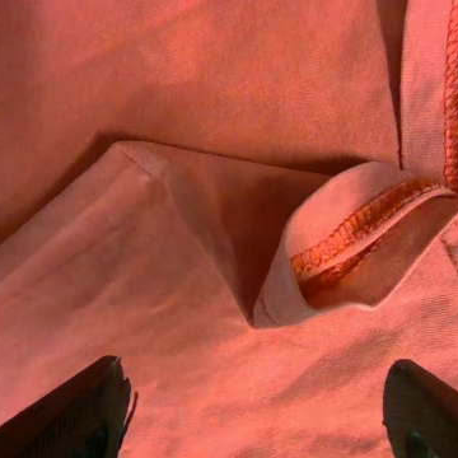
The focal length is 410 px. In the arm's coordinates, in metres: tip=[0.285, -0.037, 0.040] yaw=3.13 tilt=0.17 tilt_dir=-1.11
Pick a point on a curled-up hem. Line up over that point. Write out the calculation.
Curled-up hem: pixel (360, 242)
Spot straight below the gripper: (265, 292)
Error right in the image ≈ 0.028 m
Error up in the image ≈ 0.023 m
Image right, in the arm's axes = (cos(yaw), sin(yaw)) = (cos(3.13), sin(3.13)) = (-1.000, 0.012)
Image up, in the arm's axes = (-sin(yaw), cos(yaw)) = (-0.012, -1.000)
Move = error right × image right + error up × image up = 0.028 × (-1.000, 0.012) + 0.023 × (-0.012, -1.000) = (-0.028, -0.023) m
New position = tip + move = (0.285, -0.037) + (-0.028, -0.023) = (0.257, -0.060) m
Length of the move = √((-0.028)² + (-0.023)²) = 0.036 m
Lined up to begin with (within 0.02 m)? 0.036 ≥ 0.02, so no
